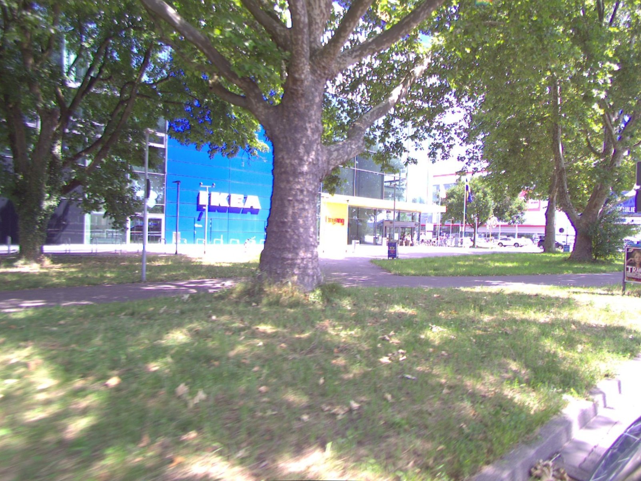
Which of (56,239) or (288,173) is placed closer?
(288,173)

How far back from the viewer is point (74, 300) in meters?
8.34

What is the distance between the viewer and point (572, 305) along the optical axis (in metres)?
7.63

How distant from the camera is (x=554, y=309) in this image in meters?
7.17

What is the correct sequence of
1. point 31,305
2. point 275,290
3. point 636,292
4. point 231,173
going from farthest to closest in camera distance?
1. point 231,173
2. point 636,292
3. point 31,305
4. point 275,290

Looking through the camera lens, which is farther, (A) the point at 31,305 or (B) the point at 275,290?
(A) the point at 31,305

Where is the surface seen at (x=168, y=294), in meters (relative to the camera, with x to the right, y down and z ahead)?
(-3.24, 1.11, 8.43)

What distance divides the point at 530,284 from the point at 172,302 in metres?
10.2

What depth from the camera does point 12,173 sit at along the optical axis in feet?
53.7

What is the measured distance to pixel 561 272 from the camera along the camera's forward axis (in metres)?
15.6

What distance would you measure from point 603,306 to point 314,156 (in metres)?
6.11

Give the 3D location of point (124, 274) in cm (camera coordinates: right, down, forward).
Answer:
(-652, 110, 1315)

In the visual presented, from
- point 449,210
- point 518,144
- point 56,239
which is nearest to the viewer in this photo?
point 518,144

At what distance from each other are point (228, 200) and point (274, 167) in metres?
26.7

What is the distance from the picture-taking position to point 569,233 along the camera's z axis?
1756 inches

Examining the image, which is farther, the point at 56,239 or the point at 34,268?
the point at 56,239

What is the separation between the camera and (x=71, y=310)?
22.3 feet

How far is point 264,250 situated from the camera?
7647 millimetres

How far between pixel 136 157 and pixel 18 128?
15.0 ft

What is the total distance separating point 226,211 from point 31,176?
18362 mm

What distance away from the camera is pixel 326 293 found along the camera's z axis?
23.8 ft

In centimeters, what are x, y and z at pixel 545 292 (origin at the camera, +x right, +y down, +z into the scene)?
(540, 120, 964)

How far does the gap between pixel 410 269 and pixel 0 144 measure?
19812 mm
